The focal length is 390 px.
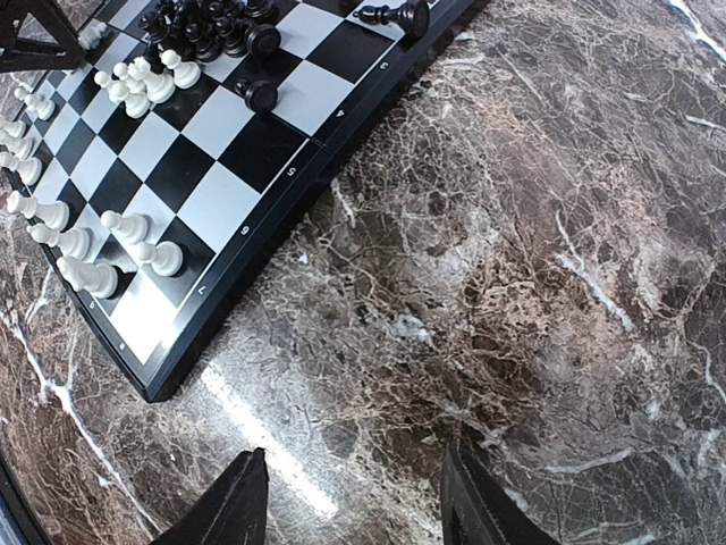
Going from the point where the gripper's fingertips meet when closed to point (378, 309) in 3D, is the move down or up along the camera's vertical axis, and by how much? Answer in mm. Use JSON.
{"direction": "up", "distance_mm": 37}

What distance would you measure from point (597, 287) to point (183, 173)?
19.5cm

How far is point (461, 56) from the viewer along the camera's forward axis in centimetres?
17.1

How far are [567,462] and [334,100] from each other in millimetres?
187

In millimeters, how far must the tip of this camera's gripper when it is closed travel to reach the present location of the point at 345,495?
72

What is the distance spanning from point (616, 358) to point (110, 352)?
0.235 meters

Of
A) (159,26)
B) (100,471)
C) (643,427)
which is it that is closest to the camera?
(643,427)

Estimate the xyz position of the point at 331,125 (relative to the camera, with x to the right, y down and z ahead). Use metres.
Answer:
(-0.009, -0.064, 0.160)

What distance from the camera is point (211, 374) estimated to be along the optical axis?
171 mm

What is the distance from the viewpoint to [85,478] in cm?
17.8

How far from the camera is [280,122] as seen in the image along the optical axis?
165mm

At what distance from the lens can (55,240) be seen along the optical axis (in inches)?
6.30

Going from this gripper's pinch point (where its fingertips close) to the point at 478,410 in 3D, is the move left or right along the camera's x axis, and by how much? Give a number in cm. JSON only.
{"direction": "right", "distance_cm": 5.1}

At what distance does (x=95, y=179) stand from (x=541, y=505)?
0.917 ft

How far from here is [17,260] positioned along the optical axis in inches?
8.54

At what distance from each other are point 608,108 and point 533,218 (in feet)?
0.250

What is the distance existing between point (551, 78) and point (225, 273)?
0.594ft

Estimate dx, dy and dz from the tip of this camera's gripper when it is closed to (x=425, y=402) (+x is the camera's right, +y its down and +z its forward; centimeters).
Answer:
(3.0, 0.1, 5.7)

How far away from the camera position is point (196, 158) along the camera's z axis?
171 millimetres

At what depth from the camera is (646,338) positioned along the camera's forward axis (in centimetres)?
13.5

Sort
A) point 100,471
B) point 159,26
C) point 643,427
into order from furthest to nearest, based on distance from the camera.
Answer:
point 100,471 > point 159,26 > point 643,427

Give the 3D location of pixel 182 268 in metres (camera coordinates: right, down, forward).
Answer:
(-0.077, -0.002, 0.164)

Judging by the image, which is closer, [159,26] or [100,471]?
[159,26]

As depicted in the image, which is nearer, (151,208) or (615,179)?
(615,179)

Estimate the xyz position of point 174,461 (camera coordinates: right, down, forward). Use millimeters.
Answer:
(-91, 96, 168)

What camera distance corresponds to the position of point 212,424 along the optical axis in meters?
0.167

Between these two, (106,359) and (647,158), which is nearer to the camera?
(647,158)
